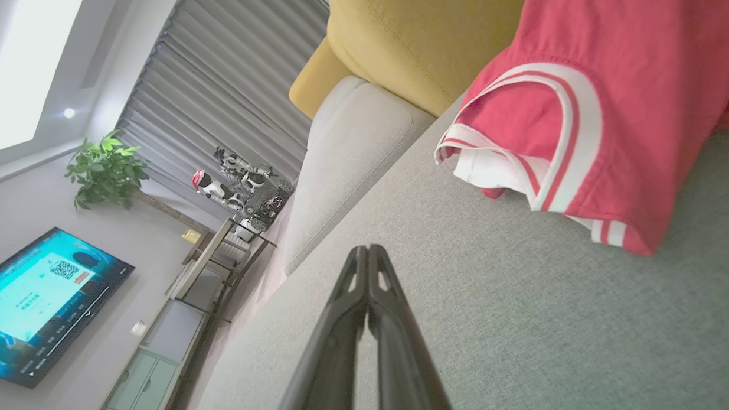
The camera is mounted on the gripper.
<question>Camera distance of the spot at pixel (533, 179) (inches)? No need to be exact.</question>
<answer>6</answer>
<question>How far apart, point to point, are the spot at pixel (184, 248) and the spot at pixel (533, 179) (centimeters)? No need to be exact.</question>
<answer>371</answer>
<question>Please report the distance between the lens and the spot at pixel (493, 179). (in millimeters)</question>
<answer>213</answer>
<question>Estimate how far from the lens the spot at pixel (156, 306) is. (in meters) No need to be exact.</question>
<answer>2.51</answer>
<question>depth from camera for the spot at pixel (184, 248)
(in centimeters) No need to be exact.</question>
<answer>318</answer>
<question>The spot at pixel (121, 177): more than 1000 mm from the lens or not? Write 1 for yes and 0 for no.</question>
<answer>1</answer>
